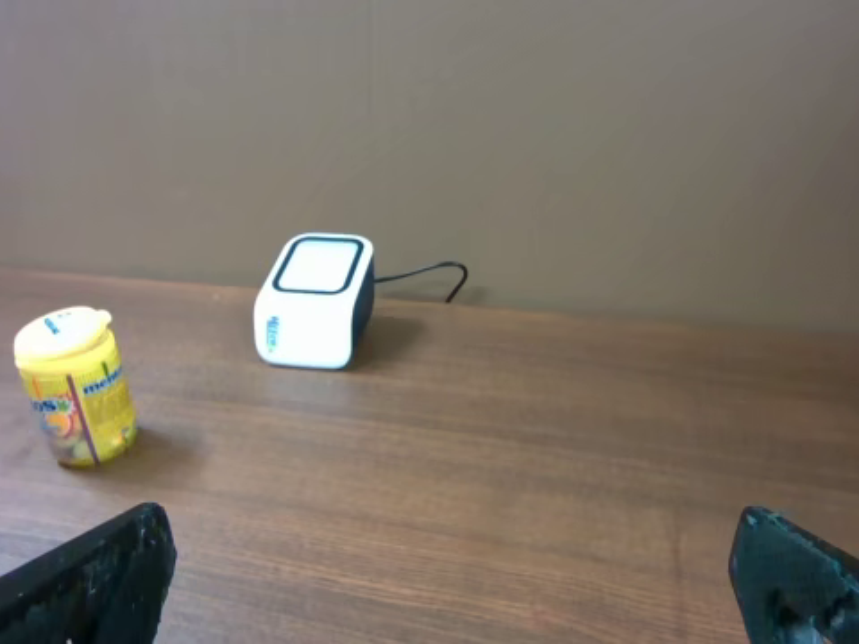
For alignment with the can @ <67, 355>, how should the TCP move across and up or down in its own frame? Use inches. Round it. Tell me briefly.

It's 10 in to the left and 4 in down.

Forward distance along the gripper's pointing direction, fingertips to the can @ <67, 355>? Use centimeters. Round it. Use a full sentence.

Depth-wise, along the approach, the can @ <67, 355> lies in front of the fingers by 25 cm.

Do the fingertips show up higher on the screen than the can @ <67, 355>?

No.

